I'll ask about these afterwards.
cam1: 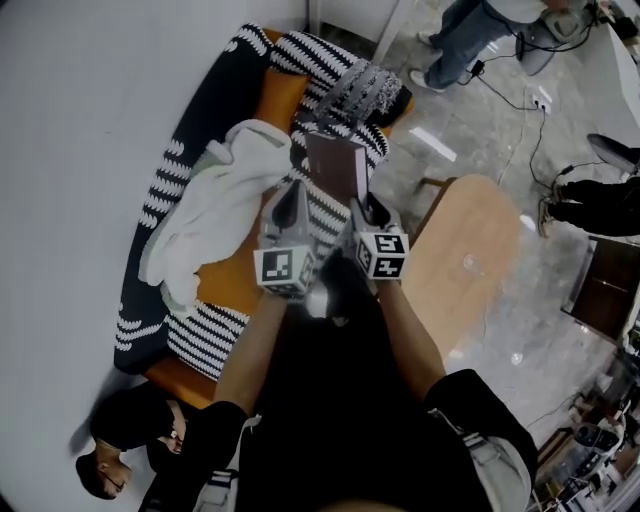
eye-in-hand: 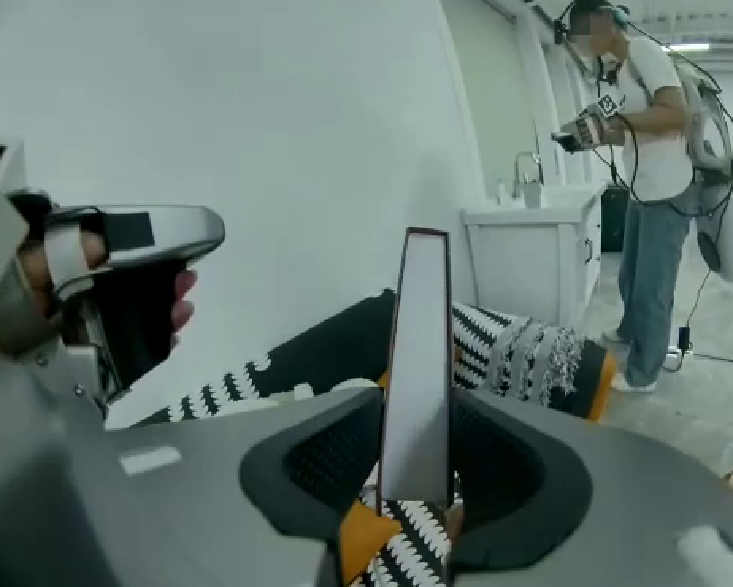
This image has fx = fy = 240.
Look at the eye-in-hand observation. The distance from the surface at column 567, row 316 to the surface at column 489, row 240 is 44.8 cm.
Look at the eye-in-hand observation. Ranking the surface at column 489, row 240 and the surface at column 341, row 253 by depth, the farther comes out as the surface at column 489, row 240.
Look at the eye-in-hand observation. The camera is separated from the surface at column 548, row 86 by 129.8 cm.
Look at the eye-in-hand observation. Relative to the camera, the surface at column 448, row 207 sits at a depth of 91.0 cm.
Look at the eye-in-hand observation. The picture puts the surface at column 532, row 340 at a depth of 46.1 cm.
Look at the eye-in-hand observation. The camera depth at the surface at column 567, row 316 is 72.8 cm.
